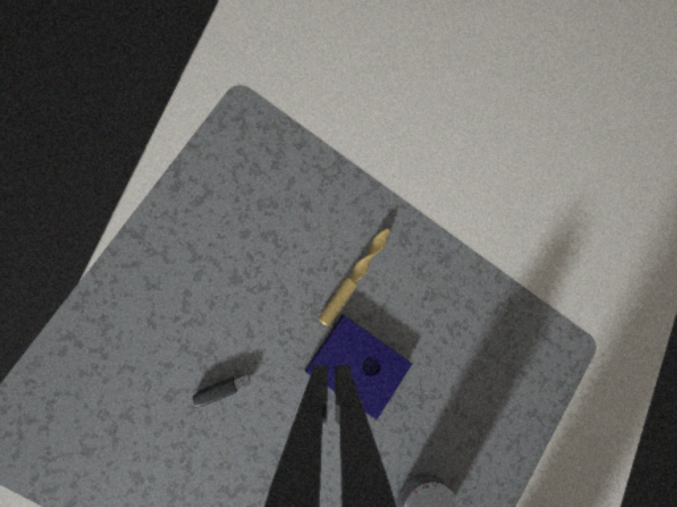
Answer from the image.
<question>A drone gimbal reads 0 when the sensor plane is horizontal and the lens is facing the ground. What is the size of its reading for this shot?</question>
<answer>approximately 11 deg</answer>
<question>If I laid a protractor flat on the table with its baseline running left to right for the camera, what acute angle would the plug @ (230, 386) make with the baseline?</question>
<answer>approximately 20 deg</answer>
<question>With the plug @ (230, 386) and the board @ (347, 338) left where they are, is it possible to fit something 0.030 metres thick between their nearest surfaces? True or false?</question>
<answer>true</answer>
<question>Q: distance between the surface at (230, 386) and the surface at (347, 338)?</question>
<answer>approximately 0.099 metres</answer>
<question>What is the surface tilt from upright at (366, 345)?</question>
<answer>approximately 90 deg</answer>
